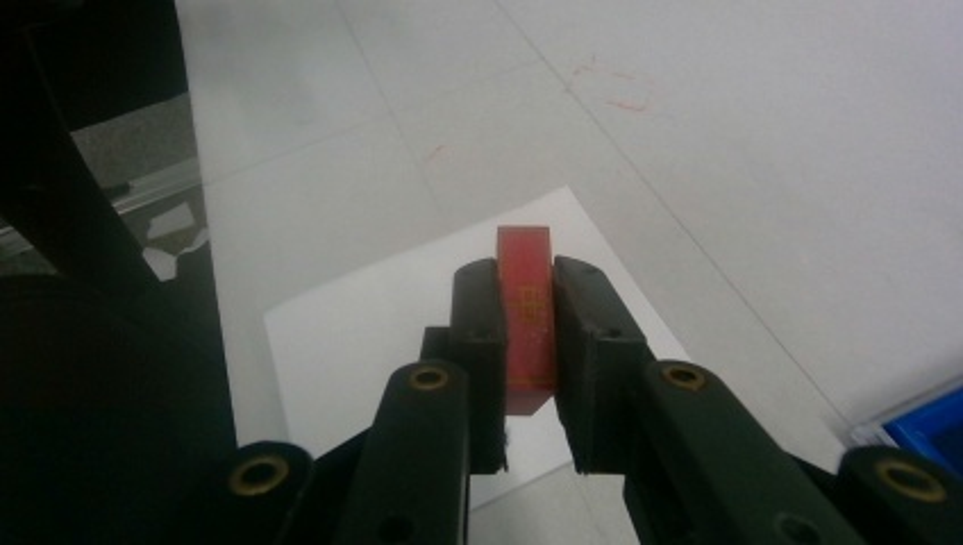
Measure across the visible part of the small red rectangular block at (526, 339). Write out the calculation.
Real size ≈ 4.1 cm
Opposite edges: (522, 225), (530, 413)
Size in the image = √((530 − 522)² + (413 − 225)²) = 188 px
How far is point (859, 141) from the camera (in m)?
0.23
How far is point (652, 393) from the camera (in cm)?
6.8
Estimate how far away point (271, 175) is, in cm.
25.5
